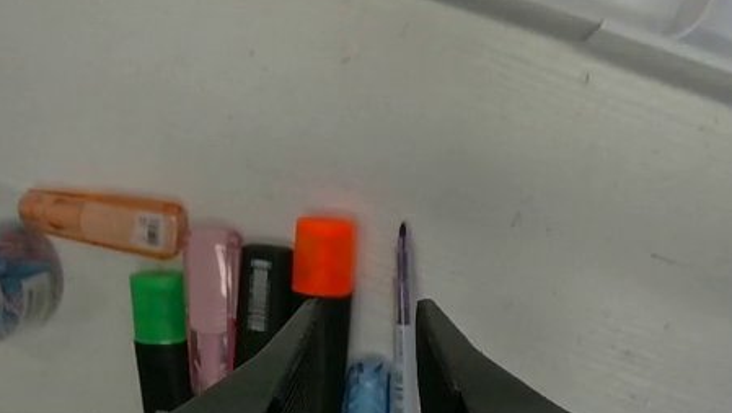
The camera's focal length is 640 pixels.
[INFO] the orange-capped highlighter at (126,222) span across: 25 millimetres.
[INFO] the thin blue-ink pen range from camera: 296 millimetres.
